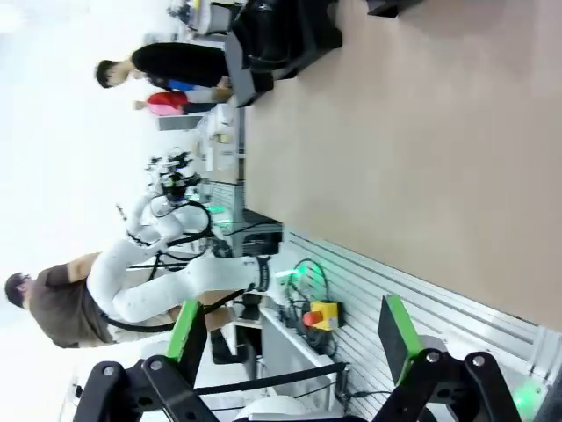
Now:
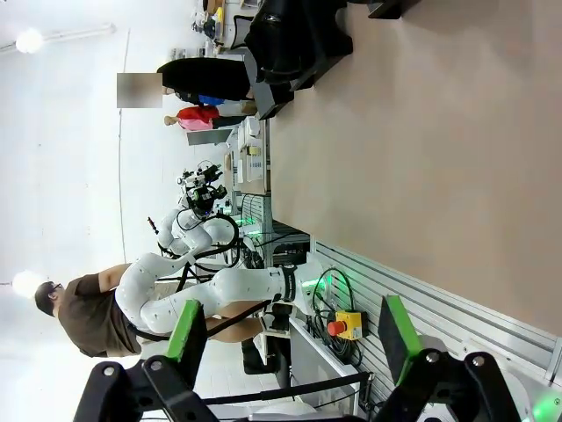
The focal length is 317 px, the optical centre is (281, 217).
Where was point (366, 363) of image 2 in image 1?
[342, 353]
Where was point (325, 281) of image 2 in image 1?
[299, 272]
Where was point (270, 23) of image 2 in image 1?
[260, 11]
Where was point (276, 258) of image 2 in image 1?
[245, 247]
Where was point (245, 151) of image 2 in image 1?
[216, 139]
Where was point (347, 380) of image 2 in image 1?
[323, 370]
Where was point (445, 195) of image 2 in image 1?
[434, 191]
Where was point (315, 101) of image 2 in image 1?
[297, 92]
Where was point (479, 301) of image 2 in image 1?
[466, 294]
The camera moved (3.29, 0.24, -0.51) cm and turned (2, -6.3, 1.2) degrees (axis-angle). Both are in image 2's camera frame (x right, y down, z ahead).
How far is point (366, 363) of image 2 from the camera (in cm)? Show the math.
Match in image 1: (342, 353)
Lens distortion: too large to triangulate
Depth by eye: about 82.1 cm
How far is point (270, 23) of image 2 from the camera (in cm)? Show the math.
Match in image 1: (260, 11)
Lens distortion: too large to triangulate
Depth by eye: about 54.7 cm
